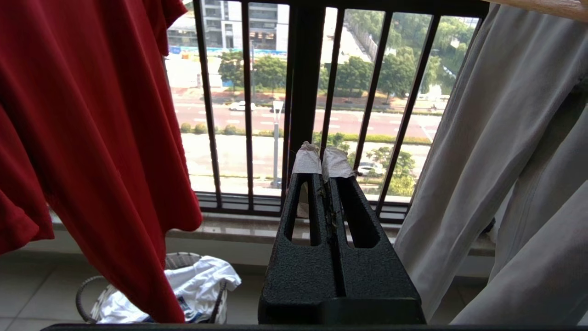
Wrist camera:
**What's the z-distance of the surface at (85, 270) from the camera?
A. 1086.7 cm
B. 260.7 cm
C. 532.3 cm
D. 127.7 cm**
D.

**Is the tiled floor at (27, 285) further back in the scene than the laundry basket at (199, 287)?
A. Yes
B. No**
A.

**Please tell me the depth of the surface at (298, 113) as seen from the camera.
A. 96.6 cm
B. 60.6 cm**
A.

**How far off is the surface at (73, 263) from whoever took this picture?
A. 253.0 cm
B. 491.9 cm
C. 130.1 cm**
C.

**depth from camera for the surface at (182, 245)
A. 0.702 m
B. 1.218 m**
B.

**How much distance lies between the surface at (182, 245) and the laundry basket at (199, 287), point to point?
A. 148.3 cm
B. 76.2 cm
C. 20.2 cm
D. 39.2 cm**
D.

